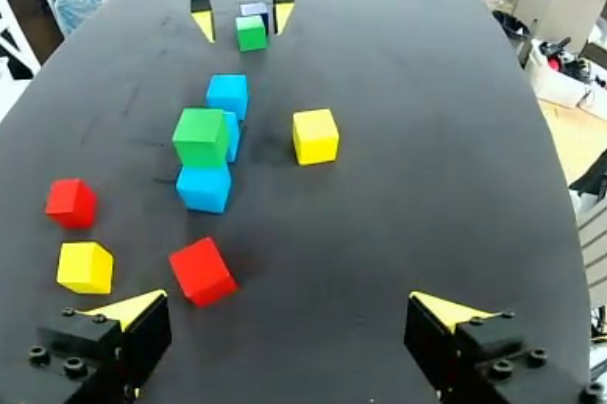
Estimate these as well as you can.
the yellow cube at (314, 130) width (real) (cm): 3
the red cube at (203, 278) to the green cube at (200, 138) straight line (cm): 9
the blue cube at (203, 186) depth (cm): 22
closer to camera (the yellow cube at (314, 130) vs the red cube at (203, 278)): red cube
